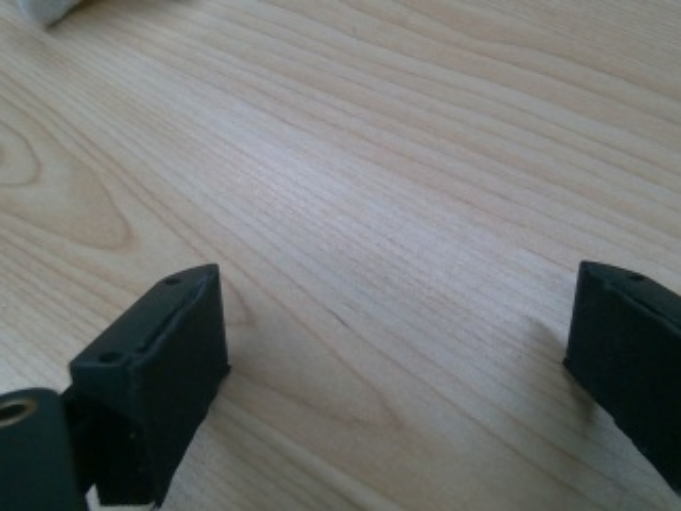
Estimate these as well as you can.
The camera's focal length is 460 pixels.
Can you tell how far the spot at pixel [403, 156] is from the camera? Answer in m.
0.137 meters

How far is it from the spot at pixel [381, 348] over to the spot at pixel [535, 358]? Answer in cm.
3.7 centimeters

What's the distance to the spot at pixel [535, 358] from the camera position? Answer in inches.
4.3 inches

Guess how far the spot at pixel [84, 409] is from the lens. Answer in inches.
2.4 inches

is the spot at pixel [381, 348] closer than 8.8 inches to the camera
yes

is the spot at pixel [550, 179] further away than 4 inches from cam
yes

